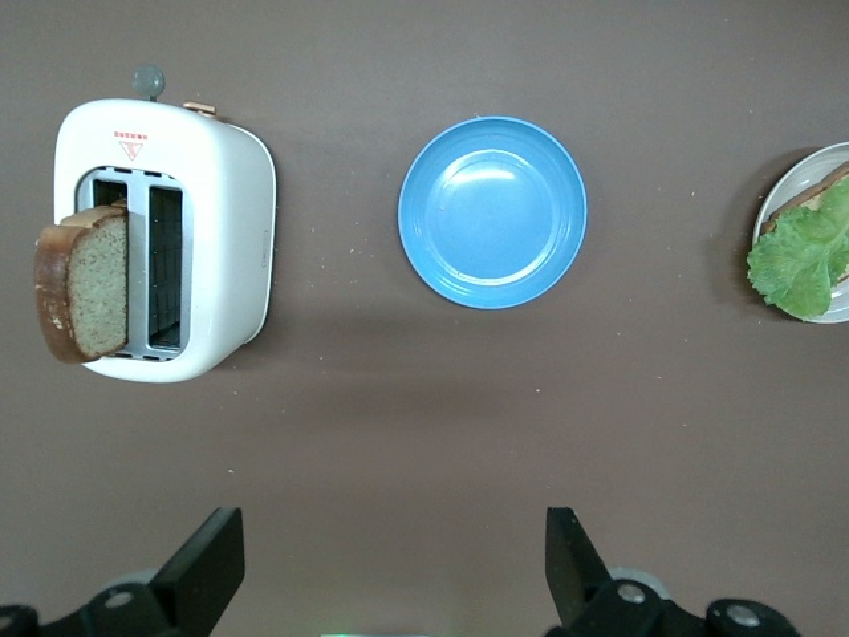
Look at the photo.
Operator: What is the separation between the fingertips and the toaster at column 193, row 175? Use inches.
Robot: 12.9 in
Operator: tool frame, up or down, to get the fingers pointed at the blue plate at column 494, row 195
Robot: Up
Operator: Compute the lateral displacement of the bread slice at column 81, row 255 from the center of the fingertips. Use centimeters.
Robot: Left by 22.3 cm
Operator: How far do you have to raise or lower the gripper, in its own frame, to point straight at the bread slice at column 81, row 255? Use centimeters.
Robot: Up by 9.2 cm
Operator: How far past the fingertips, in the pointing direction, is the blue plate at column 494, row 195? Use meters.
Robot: 0.402 m
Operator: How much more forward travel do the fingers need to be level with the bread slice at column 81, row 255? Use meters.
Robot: 0.186 m
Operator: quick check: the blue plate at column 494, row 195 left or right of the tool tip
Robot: Right
